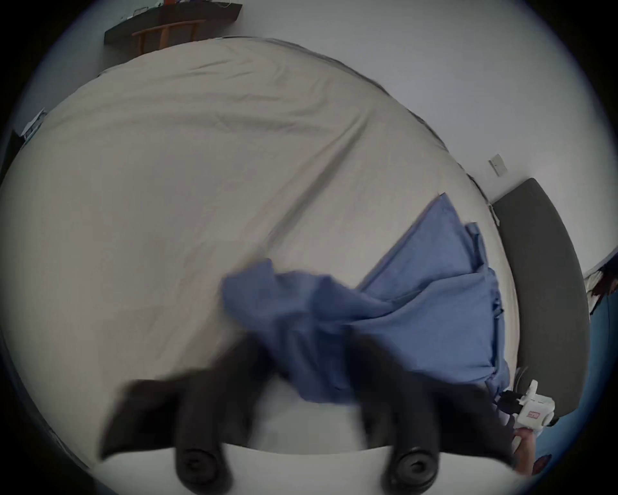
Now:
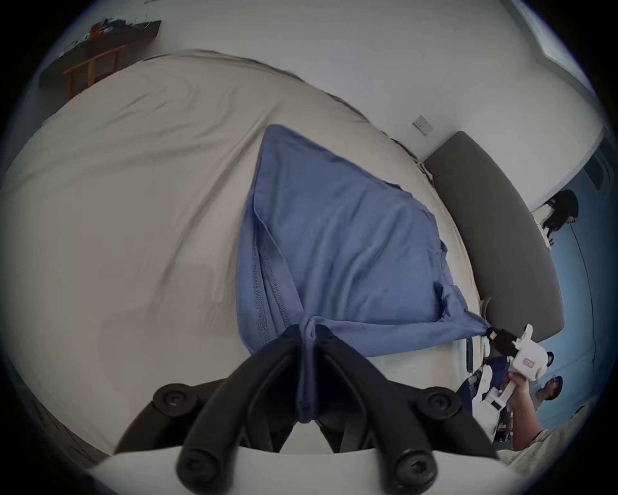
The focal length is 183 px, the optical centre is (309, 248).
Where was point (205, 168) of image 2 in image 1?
[298, 153]
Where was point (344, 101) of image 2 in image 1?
[426, 124]
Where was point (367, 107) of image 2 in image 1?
[447, 134]
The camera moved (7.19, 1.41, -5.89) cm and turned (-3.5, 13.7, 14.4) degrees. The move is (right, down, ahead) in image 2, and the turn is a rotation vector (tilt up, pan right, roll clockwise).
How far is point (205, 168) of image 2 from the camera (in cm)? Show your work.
Match in image 1: (298, 153)
Lens distortion: too large to triangulate
Estimated depth ≈ 22.2 cm
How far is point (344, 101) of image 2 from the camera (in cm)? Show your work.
Match in image 1: (426, 124)
Lens distortion: too large to triangulate
Estimated depth ≈ 92.9 cm
